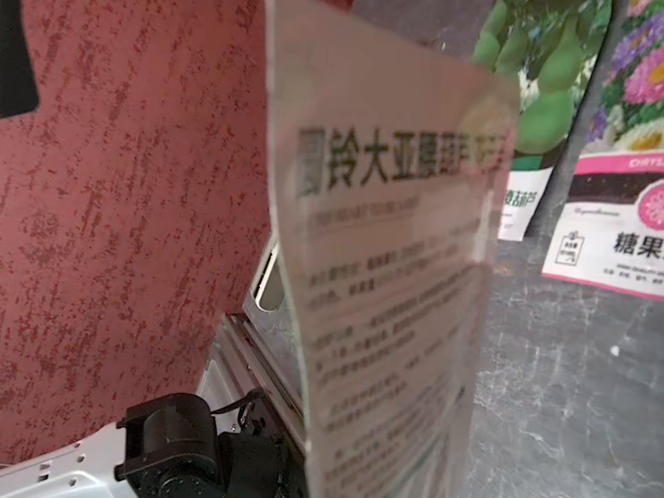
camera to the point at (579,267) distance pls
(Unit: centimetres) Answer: 26.5 centimetres
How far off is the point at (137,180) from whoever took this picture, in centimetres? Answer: 63.5 centimetres
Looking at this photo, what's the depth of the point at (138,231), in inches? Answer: 25.6 inches
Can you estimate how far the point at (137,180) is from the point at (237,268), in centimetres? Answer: 18.5 centimetres
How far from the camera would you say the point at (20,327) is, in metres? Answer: 0.610 metres
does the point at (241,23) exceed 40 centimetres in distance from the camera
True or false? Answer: True
